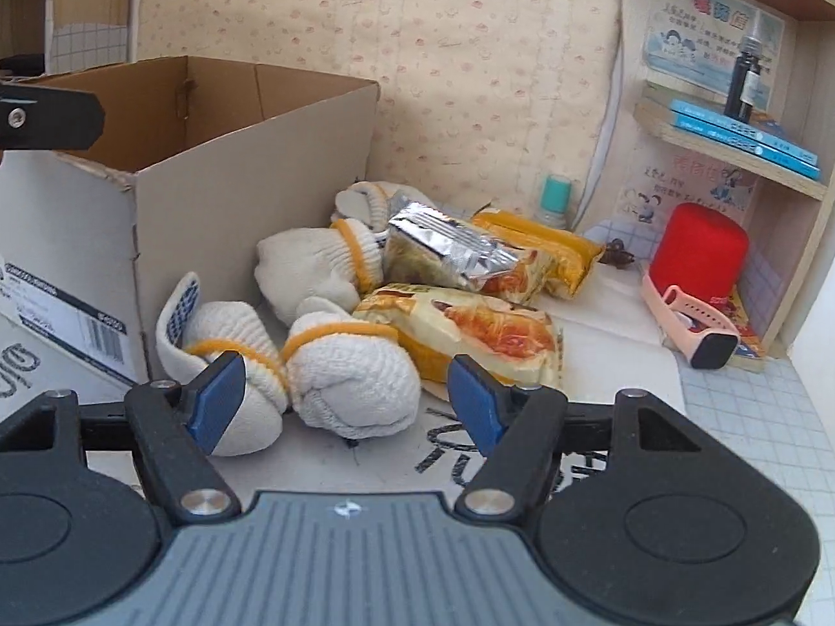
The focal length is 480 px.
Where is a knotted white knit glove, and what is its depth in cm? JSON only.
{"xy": [353, 384], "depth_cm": 20.1}
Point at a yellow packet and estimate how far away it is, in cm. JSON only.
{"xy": [575, 253], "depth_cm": 33.3}
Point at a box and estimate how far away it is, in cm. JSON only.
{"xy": [210, 157], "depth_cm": 21.0}
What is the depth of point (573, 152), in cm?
43.8
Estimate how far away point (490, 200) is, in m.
0.494
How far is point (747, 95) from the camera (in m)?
0.260
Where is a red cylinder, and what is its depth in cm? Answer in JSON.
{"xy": [701, 253], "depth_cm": 29.9}
